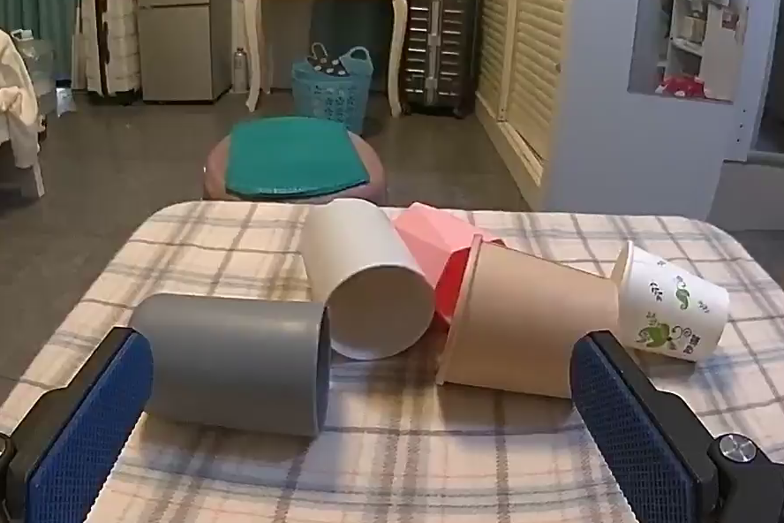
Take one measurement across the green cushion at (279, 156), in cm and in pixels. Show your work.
Real span ≈ 18.5 cm
Edge pixels: (229, 156), (359, 156)
Apparent span = 359 - 229 = 130 px
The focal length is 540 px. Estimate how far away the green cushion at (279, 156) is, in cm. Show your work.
Distance = focal length · real span / apparent span = 540 · 18.5 / 130 = 76.8 cm
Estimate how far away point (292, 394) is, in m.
0.237
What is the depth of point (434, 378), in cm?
31.2
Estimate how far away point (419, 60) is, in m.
2.505
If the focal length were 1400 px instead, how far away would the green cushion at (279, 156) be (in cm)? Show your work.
Distance = focal length · real span / apparent span = 1400 · 18.5 / 130 = 199.2 cm
